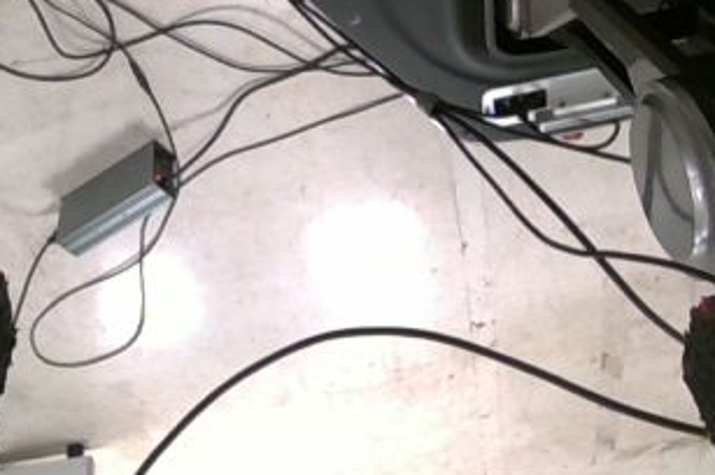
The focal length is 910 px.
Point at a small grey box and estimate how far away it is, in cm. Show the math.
Pixel: (140, 182)
Edge pixels: (57, 232), (173, 163)
Apparent span = √((173 − 57)² + (232 − 163)²) = 135 px
True span ≈ 23.6 cm
Distance from the camera = focal length × true span ÷ apparent span = 910 × 23.6 ÷ 135 = 159.1 cm
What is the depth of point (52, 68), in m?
1.427
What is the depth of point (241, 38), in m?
1.425
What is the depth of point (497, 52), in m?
1.003
